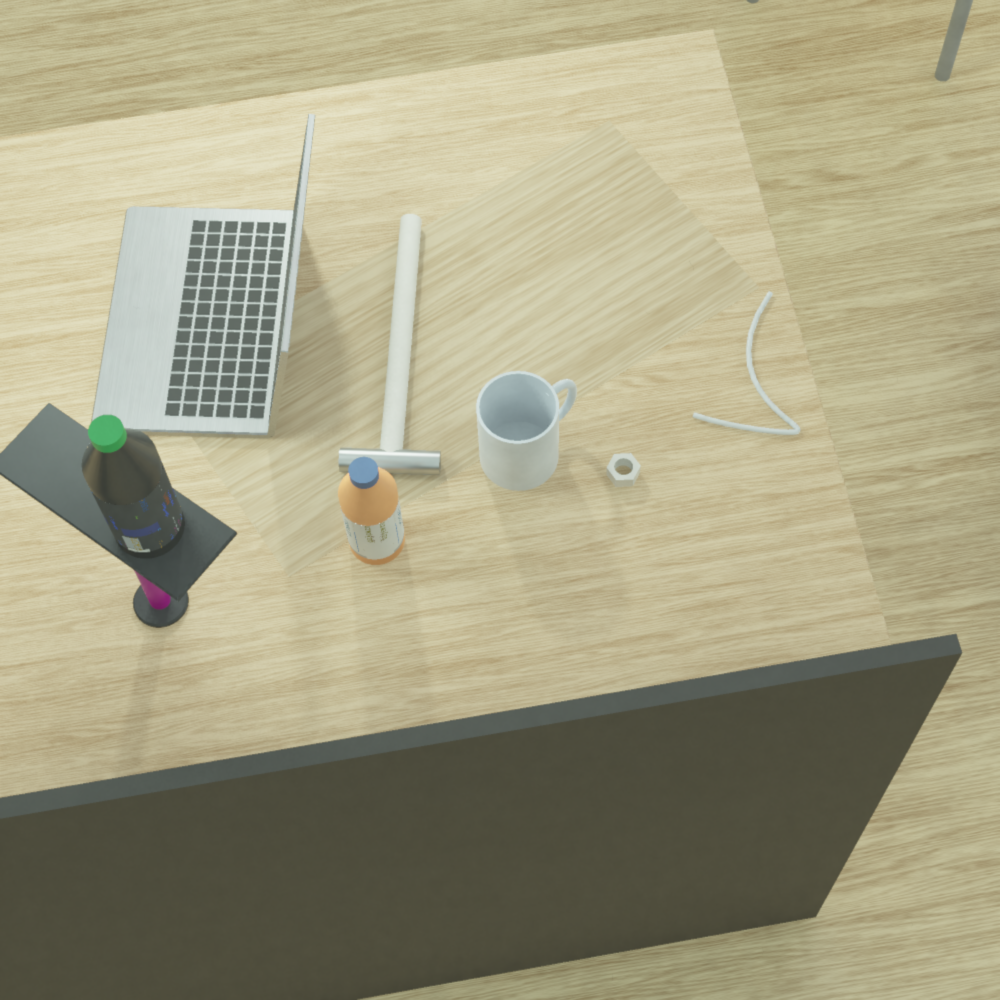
the mug located at [521, 419] or the bottle located at [132, 488] nearer camera ... The bottle
spatial distance the mug located at [521, 419] to the spot at [131, 352] ... 0.45m
distance from camera to the laptop located at [202, 317] ... 2.09m
range to the nut located at [624, 461] ... 1.99m
the spot at [387, 485] depth (from camera) ... 1.85m
range the laptop located at [202, 317] to the nut located at [624, 461] ... 0.51m
the spot at [456, 850] depth ... 1.99m
